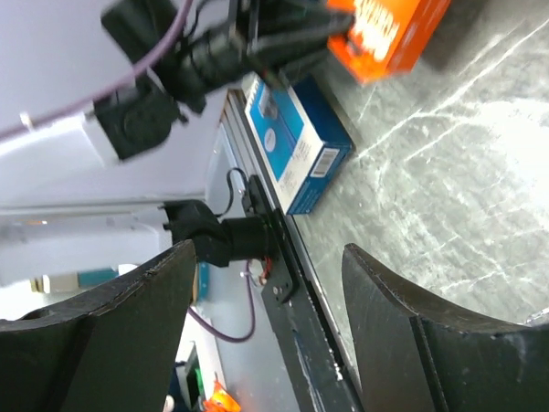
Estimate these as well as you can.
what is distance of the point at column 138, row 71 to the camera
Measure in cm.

34.3

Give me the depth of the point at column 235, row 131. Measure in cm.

64.9

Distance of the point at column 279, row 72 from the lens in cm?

32.0

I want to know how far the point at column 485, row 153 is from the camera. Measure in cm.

23.2

